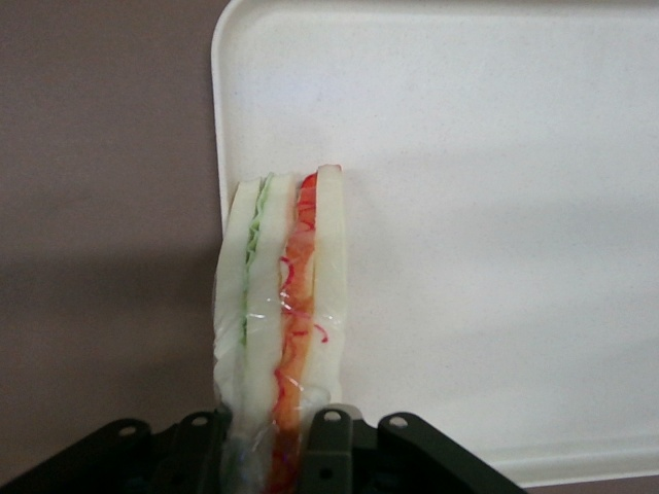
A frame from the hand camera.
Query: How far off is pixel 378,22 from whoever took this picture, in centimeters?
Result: 19.0 cm
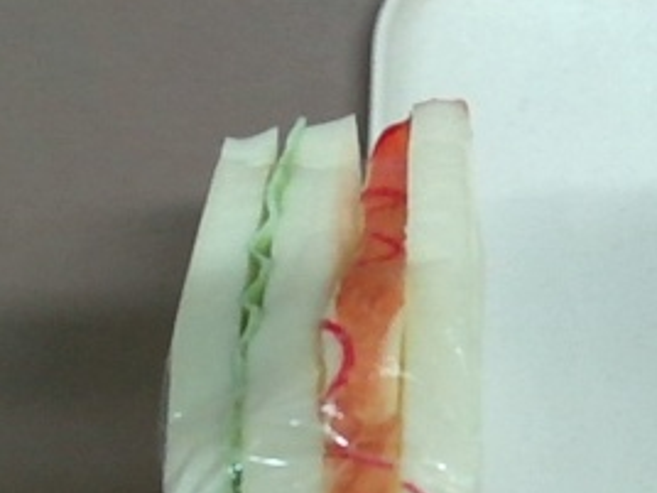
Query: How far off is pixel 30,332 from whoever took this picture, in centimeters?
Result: 31.5 cm
